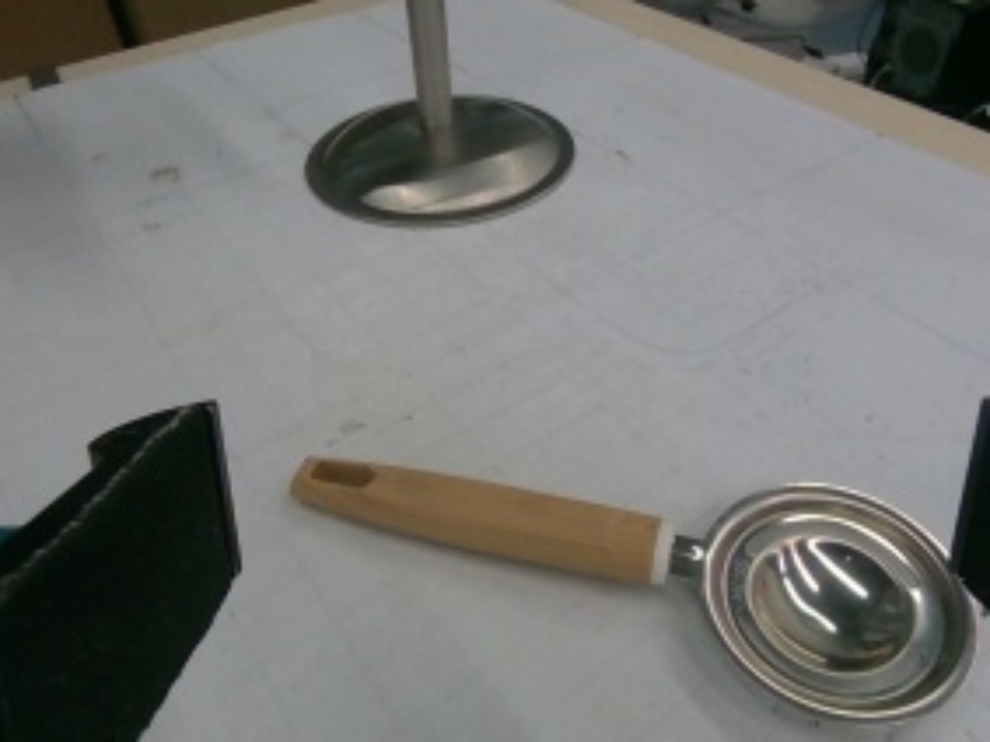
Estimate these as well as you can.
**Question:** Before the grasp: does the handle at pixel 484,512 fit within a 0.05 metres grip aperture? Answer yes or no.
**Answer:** Yes

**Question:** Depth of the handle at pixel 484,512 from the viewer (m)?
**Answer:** 0.226 metres

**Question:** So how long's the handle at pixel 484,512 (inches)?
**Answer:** 5.0 inches

